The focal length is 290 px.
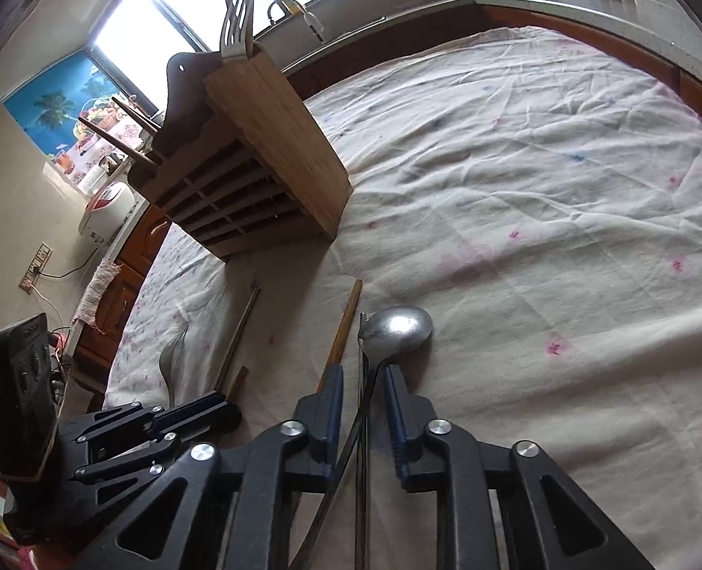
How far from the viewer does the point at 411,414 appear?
0.272 ft

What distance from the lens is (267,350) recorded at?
16.7 centimetres

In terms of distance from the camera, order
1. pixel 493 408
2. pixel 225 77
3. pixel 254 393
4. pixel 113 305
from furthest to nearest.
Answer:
1. pixel 113 305
2. pixel 254 393
3. pixel 225 77
4. pixel 493 408

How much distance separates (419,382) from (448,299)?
1.55 inches

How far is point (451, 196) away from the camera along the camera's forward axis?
0.16m

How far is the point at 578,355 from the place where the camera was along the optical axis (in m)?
0.08

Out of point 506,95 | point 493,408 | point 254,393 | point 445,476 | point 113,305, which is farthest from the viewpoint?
point 113,305

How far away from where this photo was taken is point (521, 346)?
98 mm

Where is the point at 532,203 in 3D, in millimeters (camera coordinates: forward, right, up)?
(127, 94, 43)

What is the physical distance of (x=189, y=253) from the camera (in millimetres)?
334

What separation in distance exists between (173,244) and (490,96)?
1.530 feet

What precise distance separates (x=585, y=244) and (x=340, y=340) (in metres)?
0.13

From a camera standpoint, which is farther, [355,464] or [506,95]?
[506,95]

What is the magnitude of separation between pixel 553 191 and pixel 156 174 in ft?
0.84

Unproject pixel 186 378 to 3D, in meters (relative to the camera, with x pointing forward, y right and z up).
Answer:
(0.196, -0.129, -0.072)

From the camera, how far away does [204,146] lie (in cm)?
14.0

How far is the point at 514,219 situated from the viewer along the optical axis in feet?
0.42

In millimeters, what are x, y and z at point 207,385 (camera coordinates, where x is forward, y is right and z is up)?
(178, -100, -69)

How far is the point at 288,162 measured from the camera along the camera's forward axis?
0.520 feet

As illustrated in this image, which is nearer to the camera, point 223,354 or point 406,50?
point 223,354

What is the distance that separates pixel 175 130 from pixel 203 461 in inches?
7.20

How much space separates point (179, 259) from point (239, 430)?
0.29 m

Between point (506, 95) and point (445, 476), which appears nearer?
point (445, 476)
